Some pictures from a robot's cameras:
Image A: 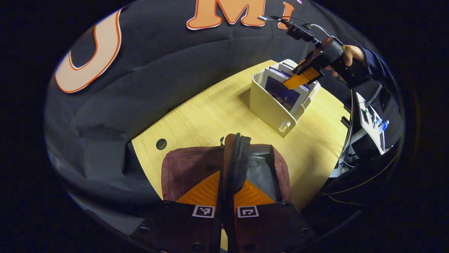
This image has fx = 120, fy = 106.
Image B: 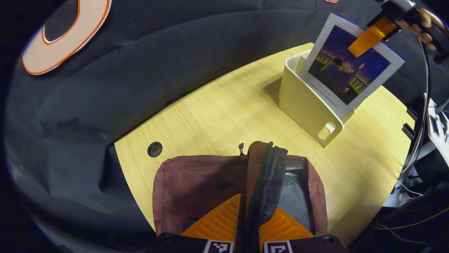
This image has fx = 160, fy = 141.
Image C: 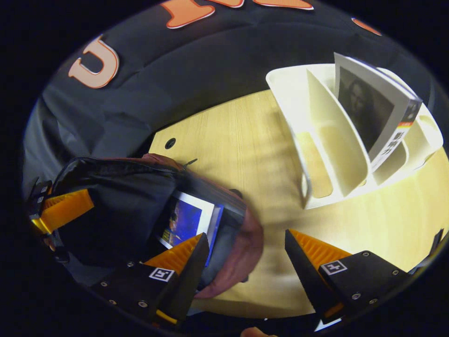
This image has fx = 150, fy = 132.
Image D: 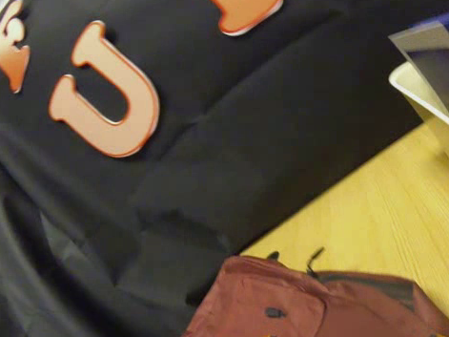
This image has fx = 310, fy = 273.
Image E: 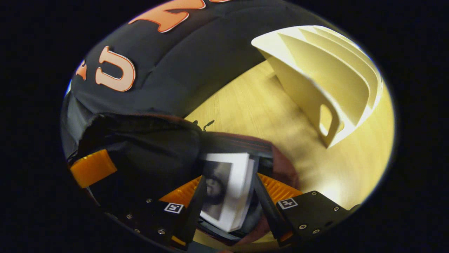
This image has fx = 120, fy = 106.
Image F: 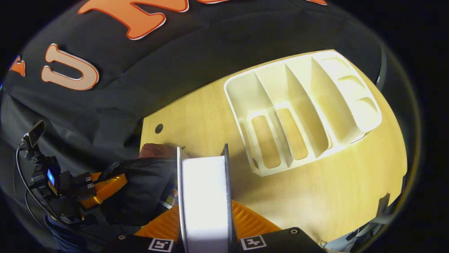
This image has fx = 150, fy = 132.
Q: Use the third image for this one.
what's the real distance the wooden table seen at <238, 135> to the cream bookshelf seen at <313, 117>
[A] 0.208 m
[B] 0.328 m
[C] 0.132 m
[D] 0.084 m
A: A
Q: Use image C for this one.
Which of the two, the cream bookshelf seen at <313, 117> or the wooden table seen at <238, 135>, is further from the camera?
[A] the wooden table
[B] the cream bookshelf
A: A
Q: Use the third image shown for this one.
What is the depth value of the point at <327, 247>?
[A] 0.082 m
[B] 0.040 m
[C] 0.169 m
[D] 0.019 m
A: A
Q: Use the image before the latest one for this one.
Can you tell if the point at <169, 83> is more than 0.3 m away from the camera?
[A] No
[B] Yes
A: B
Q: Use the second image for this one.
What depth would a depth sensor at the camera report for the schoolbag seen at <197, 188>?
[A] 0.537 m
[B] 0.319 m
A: B
